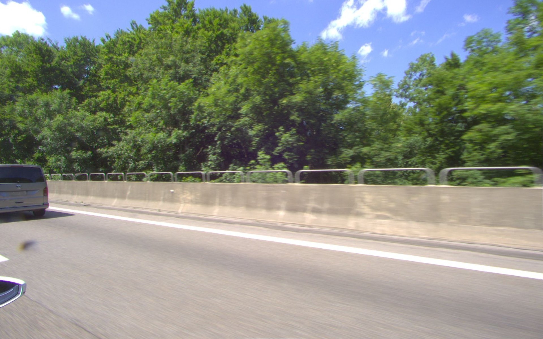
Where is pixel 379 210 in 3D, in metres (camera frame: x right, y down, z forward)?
(2.72, 0.87, 7.01)

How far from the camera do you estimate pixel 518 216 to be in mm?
5618

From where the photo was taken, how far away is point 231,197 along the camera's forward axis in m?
9.68

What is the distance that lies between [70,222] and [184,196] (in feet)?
12.4

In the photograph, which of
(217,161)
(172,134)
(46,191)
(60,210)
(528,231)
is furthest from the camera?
(172,134)

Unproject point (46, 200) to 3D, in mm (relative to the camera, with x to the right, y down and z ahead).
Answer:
(-8161, 883, 10052)

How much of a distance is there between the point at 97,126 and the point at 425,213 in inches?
1242

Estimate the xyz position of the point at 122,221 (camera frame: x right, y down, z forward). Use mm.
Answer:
(-4964, 1508, 9257)

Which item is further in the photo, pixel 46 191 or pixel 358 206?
pixel 46 191

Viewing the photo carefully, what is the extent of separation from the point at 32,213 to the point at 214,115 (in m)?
11.7

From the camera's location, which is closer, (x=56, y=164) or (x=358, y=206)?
(x=358, y=206)

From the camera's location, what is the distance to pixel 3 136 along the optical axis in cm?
3624

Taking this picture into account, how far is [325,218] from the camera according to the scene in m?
7.72

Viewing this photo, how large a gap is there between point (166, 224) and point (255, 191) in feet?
9.66

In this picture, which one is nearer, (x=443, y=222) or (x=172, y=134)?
(x=443, y=222)

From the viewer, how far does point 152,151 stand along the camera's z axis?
21100 millimetres

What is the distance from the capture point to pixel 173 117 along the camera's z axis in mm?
21645

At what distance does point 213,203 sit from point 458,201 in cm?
742

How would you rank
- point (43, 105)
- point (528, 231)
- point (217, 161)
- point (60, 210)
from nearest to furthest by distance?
point (528, 231) → point (60, 210) → point (217, 161) → point (43, 105)

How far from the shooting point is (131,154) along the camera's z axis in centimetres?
2148

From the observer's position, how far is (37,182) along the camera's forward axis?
985 centimetres

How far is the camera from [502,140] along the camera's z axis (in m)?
10.0

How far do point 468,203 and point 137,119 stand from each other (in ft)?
62.1
